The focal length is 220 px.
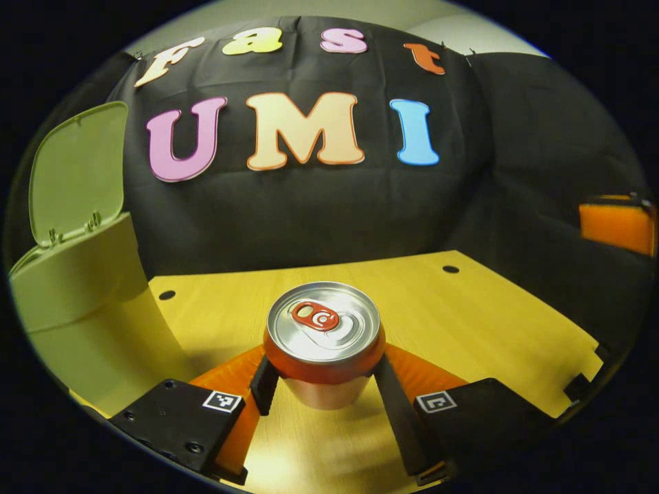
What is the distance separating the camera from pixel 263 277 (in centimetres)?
57.8

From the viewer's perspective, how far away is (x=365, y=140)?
0.569 metres

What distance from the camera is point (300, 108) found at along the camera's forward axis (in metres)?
0.512

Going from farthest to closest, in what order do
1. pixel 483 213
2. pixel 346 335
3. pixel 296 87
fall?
pixel 483 213 > pixel 296 87 > pixel 346 335

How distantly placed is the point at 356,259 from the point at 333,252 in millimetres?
78

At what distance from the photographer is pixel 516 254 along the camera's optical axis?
22.35 inches

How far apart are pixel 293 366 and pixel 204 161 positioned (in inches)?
25.55

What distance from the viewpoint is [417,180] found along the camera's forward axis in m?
0.622

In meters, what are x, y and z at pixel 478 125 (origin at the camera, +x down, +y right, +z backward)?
(-0.550, 0.589, -0.571)

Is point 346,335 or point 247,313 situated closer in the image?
point 346,335

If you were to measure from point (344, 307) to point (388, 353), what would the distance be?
1.88 inches

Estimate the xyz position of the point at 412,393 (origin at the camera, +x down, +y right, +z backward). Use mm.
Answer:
(75, 37, -71)

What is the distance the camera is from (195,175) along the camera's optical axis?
1.701ft

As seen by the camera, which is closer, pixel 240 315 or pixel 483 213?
pixel 240 315

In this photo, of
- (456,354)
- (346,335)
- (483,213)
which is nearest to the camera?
(346,335)

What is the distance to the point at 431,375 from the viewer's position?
0.083 meters

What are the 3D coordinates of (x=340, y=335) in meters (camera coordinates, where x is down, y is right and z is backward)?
(0.048, 0.005, -0.095)

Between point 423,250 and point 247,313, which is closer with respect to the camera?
point 247,313

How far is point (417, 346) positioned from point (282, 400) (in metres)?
0.241

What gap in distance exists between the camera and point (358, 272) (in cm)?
60.0

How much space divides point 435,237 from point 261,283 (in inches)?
23.36

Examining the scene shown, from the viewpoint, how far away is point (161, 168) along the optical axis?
480 mm

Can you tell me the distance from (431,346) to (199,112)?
892 mm
